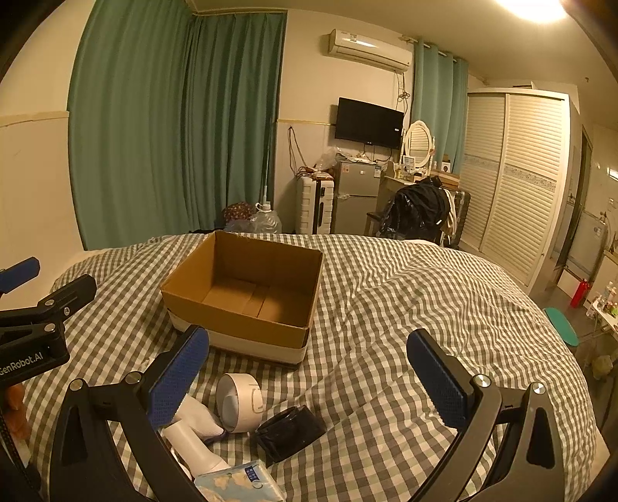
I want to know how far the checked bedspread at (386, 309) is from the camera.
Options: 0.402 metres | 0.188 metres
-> 0.402 metres
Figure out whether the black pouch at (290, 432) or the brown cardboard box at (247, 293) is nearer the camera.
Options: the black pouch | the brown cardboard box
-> the black pouch
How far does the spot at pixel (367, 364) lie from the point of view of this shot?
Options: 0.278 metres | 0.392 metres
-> 0.278 metres
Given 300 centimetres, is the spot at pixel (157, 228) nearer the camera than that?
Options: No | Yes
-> Yes
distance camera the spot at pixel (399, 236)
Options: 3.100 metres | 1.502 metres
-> 1.502 metres
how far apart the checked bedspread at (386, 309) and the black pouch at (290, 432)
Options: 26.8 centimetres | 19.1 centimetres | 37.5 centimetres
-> 26.8 centimetres
